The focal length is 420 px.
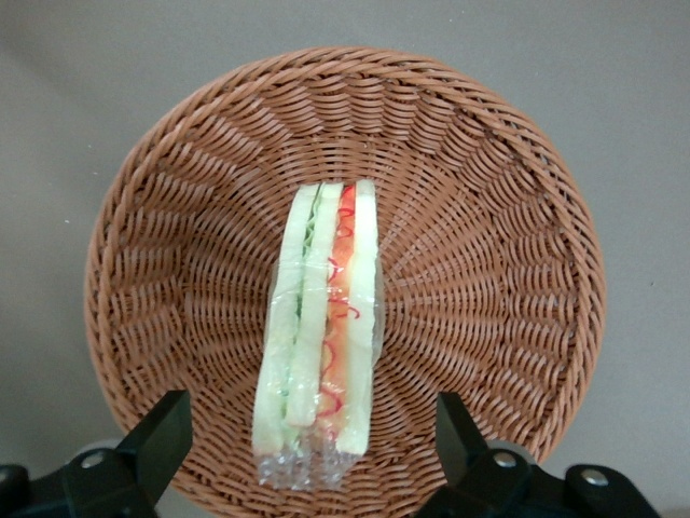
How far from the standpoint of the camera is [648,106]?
0.272 meters

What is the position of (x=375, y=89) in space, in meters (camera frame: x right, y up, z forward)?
(0.015, 0.094, 0.224)

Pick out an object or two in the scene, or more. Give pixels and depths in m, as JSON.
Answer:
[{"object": "sandwich", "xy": [322, 336], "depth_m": 0.189}, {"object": "basket", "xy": [485, 248], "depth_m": 0.270}]

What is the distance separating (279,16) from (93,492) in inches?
10.52

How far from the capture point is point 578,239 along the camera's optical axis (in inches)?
8.84

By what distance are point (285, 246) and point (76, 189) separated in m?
0.163

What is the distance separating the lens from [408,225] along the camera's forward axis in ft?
0.877

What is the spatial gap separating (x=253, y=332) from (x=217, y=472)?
9.0cm

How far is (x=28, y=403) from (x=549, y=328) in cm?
36.2

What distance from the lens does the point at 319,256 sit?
0.213m

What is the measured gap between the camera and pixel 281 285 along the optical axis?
207 millimetres

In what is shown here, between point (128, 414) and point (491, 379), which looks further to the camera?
point (491, 379)

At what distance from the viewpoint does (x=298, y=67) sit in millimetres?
213

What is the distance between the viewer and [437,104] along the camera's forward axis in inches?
8.80

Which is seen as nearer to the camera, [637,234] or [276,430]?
[276,430]

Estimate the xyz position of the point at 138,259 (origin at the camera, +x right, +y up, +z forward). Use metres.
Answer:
(-0.125, 0.003, 0.248)

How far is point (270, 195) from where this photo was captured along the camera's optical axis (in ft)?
0.877

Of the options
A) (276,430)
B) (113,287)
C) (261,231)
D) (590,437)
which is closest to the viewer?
(276,430)
